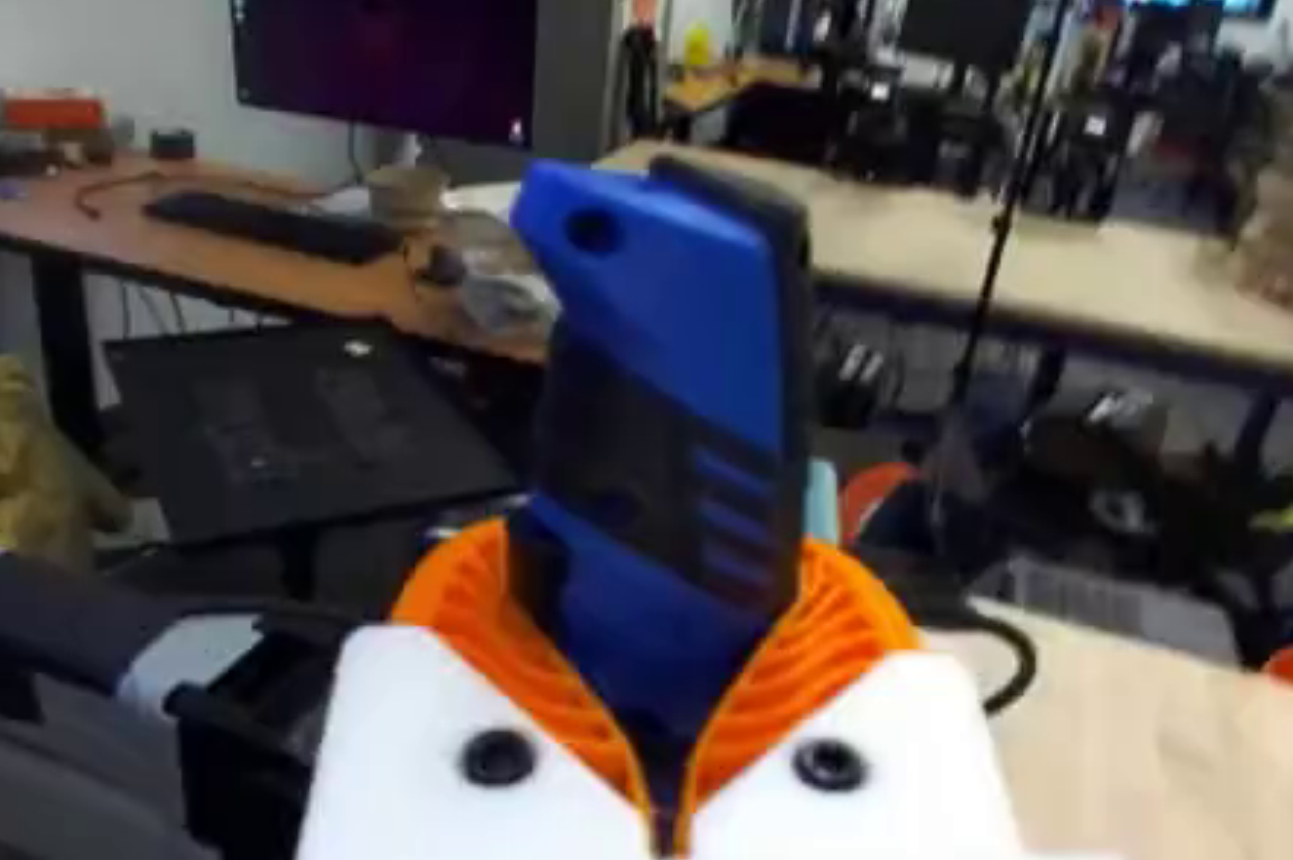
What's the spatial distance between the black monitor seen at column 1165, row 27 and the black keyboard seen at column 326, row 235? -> 532.8 cm
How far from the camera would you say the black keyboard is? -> 175.1 cm
